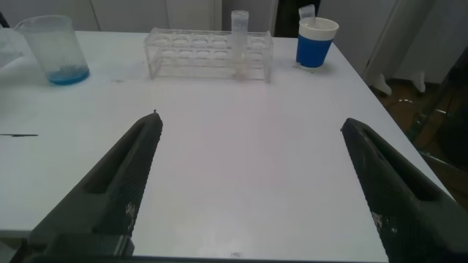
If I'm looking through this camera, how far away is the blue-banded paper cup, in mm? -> 456
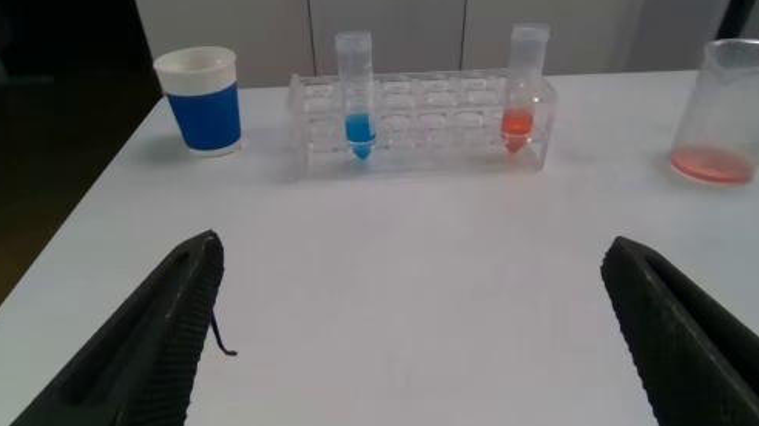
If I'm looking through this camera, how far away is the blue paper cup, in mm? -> 455
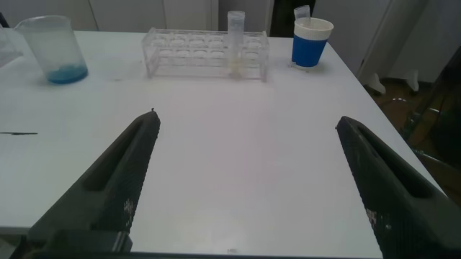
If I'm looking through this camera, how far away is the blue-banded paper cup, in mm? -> 453
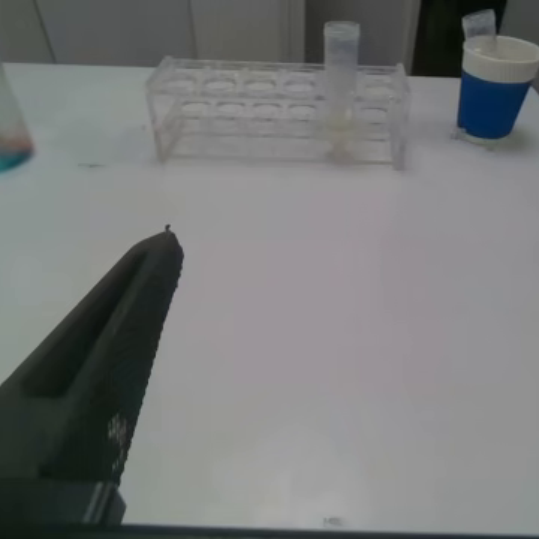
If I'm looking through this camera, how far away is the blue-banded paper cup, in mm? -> 458
